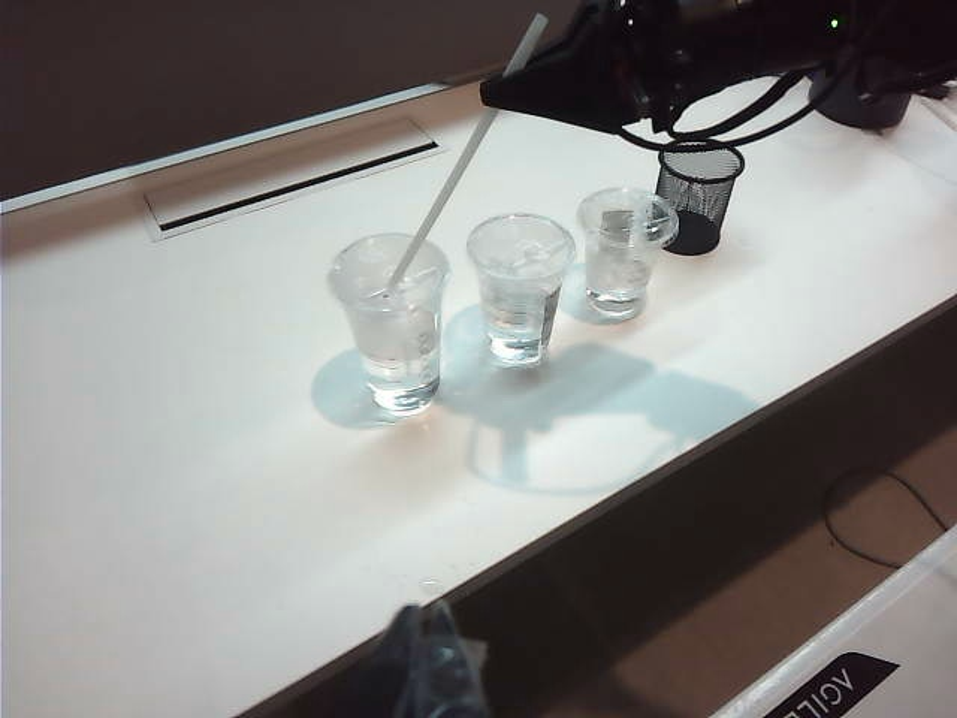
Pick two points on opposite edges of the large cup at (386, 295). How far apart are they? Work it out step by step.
Real size ≈ 15.6 cm
Opposite edges: (378, 403), (391, 234)
Size in pixels = √((391 - 378)² + (403 - 234)²) = 169 px
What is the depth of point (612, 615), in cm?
139.0
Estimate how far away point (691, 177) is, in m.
0.714
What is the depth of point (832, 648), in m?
0.483
